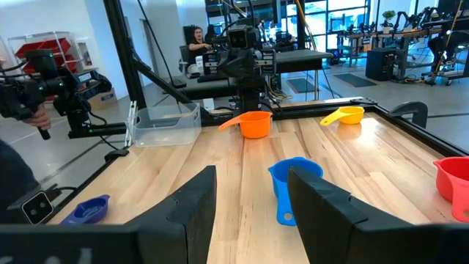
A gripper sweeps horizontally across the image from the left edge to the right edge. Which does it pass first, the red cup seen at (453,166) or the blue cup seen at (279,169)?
the blue cup
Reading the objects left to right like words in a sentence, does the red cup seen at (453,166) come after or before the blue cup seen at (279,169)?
after
